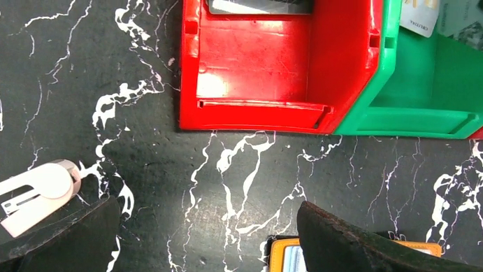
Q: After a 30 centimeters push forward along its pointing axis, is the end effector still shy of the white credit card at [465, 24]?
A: No.
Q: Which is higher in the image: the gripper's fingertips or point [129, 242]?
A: The gripper's fingertips.
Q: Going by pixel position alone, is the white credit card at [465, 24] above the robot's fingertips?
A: Yes.
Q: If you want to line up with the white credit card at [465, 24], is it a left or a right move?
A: Right.
